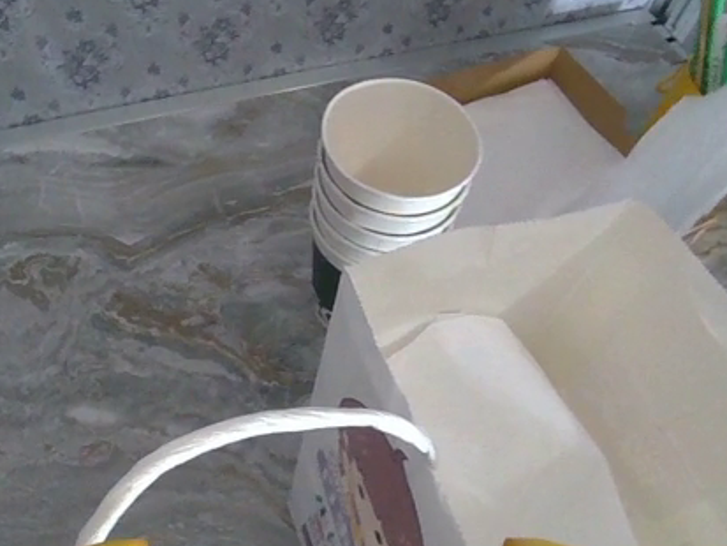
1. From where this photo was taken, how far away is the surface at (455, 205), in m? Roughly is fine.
around 0.39 m
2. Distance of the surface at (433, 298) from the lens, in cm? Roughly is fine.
around 25 cm
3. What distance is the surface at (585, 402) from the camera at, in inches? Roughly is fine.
around 12 in
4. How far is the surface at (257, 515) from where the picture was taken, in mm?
around 427 mm
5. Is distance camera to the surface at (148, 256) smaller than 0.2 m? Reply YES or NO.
NO
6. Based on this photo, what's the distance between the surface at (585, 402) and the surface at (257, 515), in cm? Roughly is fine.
around 23 cm
